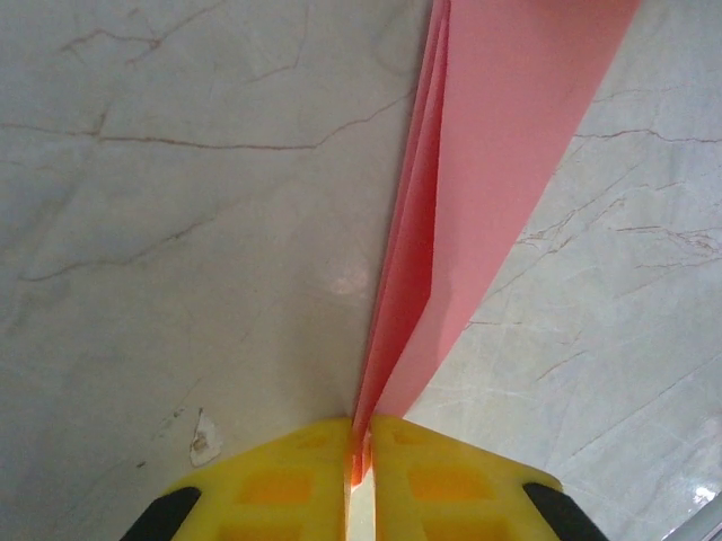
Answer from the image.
which one is more distant the spot at (428,265) or the spot at (29,320) Answer: the spot at (428,265)
What is the distance between the camera and the spot at (76,334)? Answer: about 0.064 metres
Which of the spot at (343,392) and the spot at (713,366) is at the greater distance from the camera? Answer: the spot at (713,366)
Tell me the distance from the viewpoint to the spot at (238,193). Answer: about 0.068 metres
Estimate the distance from the camera to the spot at (90,277). Answer: about 0.062 metres
